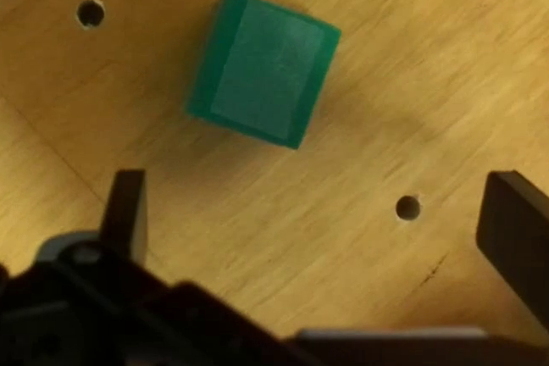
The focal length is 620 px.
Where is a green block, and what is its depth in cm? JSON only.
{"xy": [265, 71], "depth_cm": 19.1}
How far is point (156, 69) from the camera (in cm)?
21.6
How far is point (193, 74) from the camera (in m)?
0.22
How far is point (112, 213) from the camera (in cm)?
13.1
